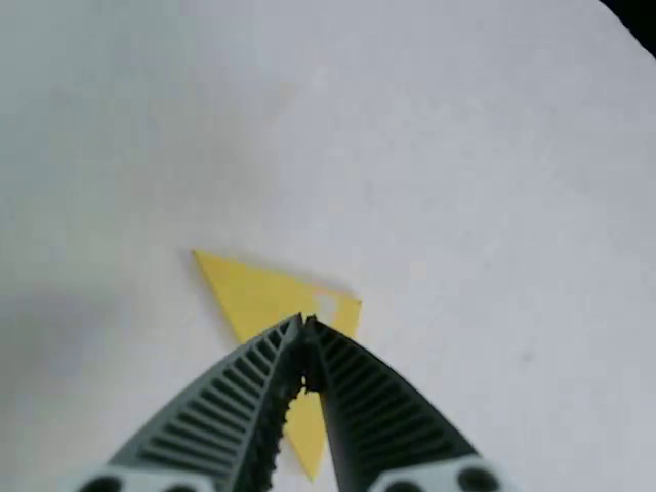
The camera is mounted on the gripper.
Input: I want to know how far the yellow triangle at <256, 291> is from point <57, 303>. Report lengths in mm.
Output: 74mm
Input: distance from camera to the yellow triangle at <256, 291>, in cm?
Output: 18.9cm
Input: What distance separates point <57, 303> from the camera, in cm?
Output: 17.4cm
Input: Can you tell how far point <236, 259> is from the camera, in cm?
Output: 18.9cm
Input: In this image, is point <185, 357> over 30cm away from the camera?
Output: nope
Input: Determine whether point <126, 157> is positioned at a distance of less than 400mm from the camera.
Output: yep
